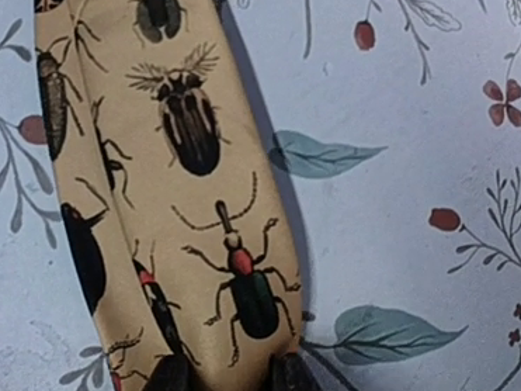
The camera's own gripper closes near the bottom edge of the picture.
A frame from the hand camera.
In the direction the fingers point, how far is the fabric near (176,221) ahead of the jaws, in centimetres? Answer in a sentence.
Depth-wise, along the approach, the fabric near (176,221) lies in front of the fingers by 1.7 centimetres.
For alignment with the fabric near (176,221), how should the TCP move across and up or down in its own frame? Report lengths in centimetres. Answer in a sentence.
The alignment correction needed for the fabric near (176,221) in gripper coordinates is 1.1 centimetres to the left and 2.9 centimetres up.
